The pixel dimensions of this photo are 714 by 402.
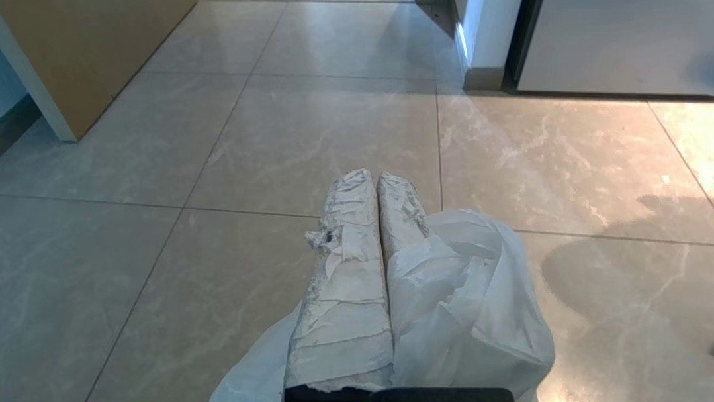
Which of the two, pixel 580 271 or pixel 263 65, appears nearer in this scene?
pixel 580 271

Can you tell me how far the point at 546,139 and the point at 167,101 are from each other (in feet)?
3.79

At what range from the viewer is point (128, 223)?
0.99 m

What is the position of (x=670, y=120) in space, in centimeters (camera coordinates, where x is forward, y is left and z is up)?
(126.4, -89.2, 22.8)

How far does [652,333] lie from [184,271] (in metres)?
0.93

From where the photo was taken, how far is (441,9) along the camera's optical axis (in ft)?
5.93

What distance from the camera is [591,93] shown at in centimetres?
135.9

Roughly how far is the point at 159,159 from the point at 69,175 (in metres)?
0.24

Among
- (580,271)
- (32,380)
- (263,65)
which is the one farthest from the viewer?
(263,65)

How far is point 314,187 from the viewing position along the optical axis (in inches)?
42.38

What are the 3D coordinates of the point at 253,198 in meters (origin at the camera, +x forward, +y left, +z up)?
(1.051, 0.260, 0.006)

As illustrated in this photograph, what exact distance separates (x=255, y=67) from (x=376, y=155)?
0.64 meters

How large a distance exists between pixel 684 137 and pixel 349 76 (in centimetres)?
98.4

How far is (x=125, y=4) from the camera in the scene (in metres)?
1.41

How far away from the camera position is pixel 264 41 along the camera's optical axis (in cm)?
164.1

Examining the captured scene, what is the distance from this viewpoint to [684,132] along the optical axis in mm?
1226

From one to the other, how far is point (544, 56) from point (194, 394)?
124.3 cm

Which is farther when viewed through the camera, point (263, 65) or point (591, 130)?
point (263, 65)

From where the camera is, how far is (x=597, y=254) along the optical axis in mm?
932

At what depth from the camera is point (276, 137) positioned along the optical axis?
3.999 feet

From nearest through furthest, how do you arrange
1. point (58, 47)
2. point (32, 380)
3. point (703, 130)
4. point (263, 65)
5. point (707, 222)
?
point (32, 380)
point (707, 222)
point (58, 47)
point (703, 130)
point (263, 65)

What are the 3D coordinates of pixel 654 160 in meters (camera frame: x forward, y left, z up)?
(1.145, -0.768, 0.104)
